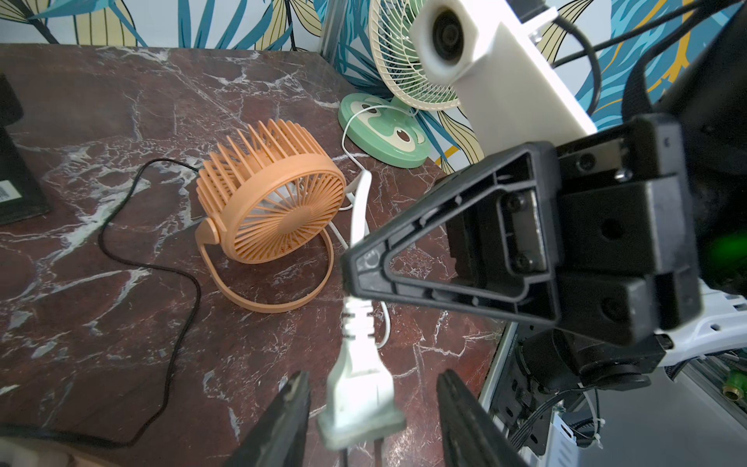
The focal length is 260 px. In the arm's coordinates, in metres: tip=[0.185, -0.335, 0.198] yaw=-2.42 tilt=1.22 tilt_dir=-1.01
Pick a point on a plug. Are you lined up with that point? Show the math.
Plug: at (360, 408)
Spot straight below the gripper: (372, 380)
Gap right in the image ≈ -0.007 m
Gap up in the image ≈ -0.010 m
Image right, in the arm's axes = (cos(yaw), sin(yaw)) = (cos(-2.42), sin(-2.42)) = (-0.751, -0.661)
Image up, in the arm's axes = (-sin(yaw), cos(yaw)) = (0.661, -0.751)
Move = gap right · image right + gap up · image up = -0.007 · (-0.751, -0.661) + (-0.010) · (0.661, -0.751) = (-0.001, 0.012) m
Goal = tip + move = (0.185, -0.335) + (-0.001, 0.012) = (0.184, -0.323) m
Distance to move = √((-0.001)² + 0.012²) = 0.012 m
Lined up (within 0.02 m)? 0.012 < 0.02, so yes
